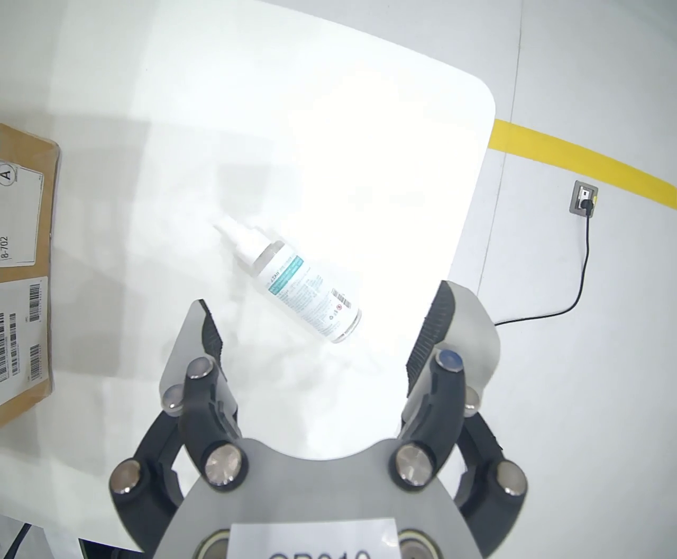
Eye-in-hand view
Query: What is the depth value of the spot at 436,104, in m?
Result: 0.234 meters
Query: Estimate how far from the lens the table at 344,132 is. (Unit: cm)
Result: 22.8 centimeters
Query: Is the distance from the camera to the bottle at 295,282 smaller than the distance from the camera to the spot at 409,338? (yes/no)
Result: Yes
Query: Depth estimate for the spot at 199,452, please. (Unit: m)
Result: 0.064 meters
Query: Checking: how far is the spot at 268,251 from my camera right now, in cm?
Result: 19.9 centimeters
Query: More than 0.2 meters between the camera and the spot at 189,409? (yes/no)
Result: No
